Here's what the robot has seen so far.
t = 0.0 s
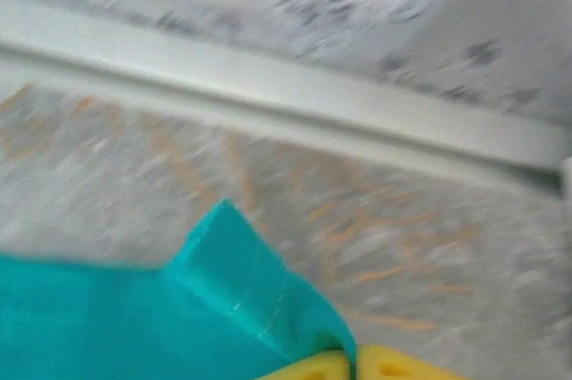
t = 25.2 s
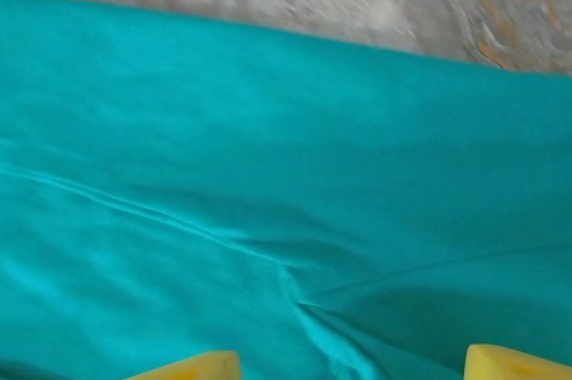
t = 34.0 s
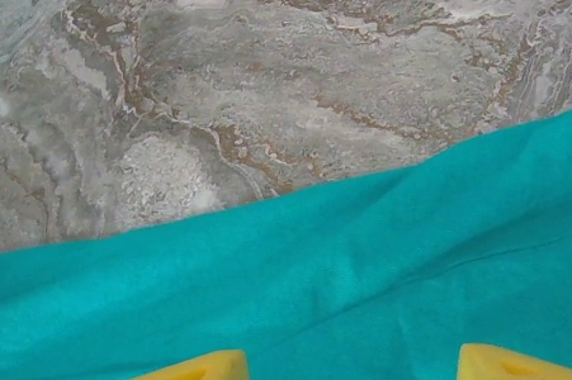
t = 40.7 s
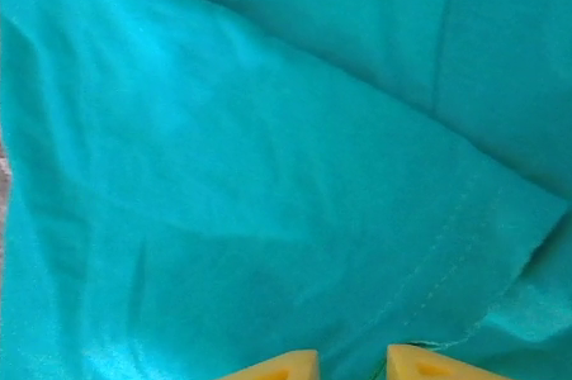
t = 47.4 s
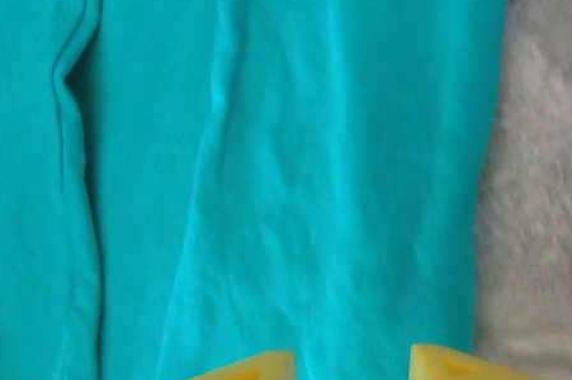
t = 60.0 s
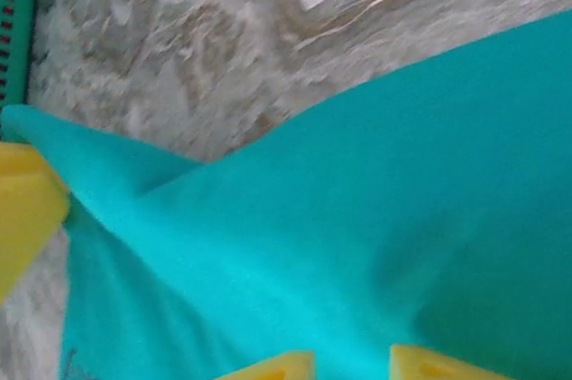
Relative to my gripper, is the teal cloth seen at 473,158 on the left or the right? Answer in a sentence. To bring the tool in line with the teal cloth seen at 473,158, nudge it right.
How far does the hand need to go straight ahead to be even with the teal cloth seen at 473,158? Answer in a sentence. The teal cloth seen at 473,158 lies ahead of the gripper tips, along the gripper axis, by 4.3 centimeters.
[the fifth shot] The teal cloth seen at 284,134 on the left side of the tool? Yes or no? Yes
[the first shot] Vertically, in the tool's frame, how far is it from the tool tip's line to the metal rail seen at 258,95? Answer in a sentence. From the hand camera's perspective, the metal rail seen at 258,95 is offset from the gripper centerline by 2.4 centimeters up.
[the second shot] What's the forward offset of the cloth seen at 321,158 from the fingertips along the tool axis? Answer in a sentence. The cloth seen at 321,158 lies ahead of the gripper tips, along the gripper axis, by 8.9 centimeters.
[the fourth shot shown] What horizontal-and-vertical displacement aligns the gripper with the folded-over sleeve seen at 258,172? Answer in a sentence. In its own frame, the gripper should go toward the folded-over sleeve seen at 258,172 by 2.5 centimeters left and 1.7 centimeters up.
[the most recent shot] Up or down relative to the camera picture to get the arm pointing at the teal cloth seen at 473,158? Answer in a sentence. In the camera picture, the jaws need to travel toward the teal cloth seen at 473,158 by going up.
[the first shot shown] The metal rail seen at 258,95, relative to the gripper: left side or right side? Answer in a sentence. To grasp the metal rail seen at 258,95, the jaws have to slide left.
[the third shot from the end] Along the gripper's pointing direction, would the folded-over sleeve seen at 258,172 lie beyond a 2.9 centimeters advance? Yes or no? Yes
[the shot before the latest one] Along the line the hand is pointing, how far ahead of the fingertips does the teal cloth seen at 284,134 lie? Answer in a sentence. The axial distance from the jaws to the teal cloth seen at 284,134 is 6.1 centimeters.
